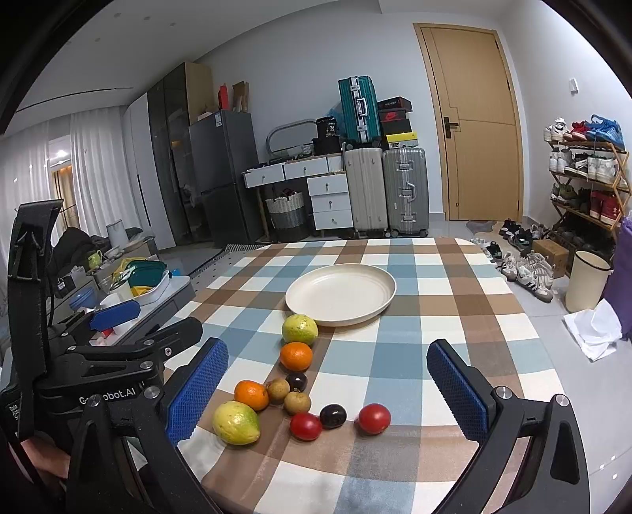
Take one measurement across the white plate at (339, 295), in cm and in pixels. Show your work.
Real size ~ 19.5 cm
Edges: (285, 294), (394, 294)
Apparent size = 394 - 285 = 109 px
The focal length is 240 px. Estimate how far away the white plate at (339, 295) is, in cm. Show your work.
Distance from the camera = focal length * real size / apparent size = 240 * 19.5 / 109 = 42.9 cm
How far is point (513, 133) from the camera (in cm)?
158.9
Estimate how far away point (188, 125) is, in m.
2.03
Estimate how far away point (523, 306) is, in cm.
90.9
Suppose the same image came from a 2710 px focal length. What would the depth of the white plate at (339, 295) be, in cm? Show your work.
Distance from the camera = focal length * real size / apparent size = 2710 * 19.5 / 109 = 484.8 cm
